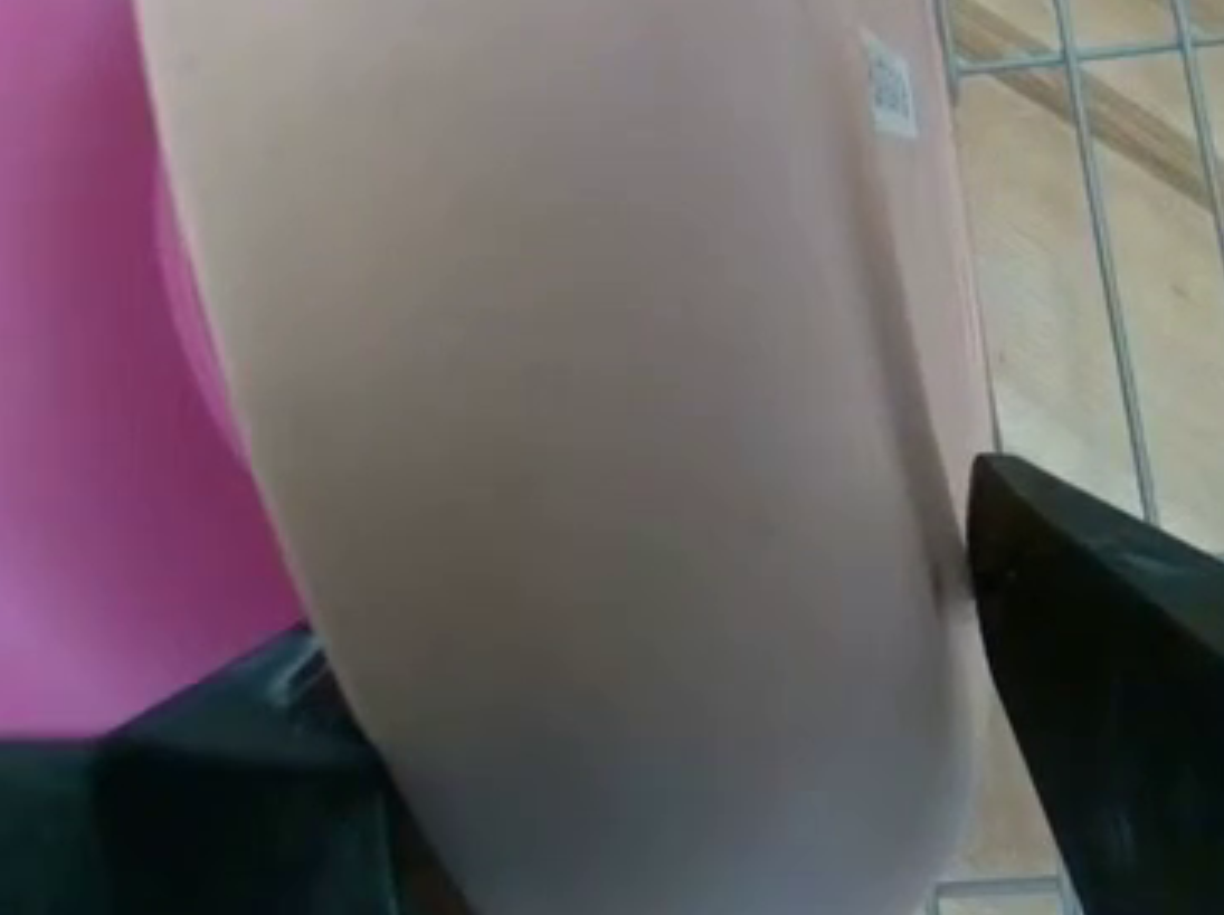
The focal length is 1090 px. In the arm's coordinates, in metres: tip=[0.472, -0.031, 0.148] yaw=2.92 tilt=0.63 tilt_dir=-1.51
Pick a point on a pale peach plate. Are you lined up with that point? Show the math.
Pale peach plate: pixel (581, 222)
Where the gripper would land if lowered straight down: (779, 501)
Error right in the image ≈ -0.006 m
Error up in the image ≈ 0.012 m
Image right, in the arm's axes = (cos(yaw), sin(yaw)) = (cos(2.92), sin(2.92)) = (-0.976, 0.220)
Image up, in the arm's axes = (-sin(yaw), cos(yaw)) = (-0.220, -0.976)
Move = error right × image right + error up × image up = -0.006 × (-0.976, 0.220) + 0.012 × (-0.220, -0.976) = (0.003, -0.013) m
Goal = tip + move = (0.472, -0.031) + (0.003, -0.013) = (0.475, -0.044) m
Length of the move = √(0.003² + (-0.013)²) = 0.013 m
Lined up (within 0.02 m)? 0.013 < 0.02, so yes
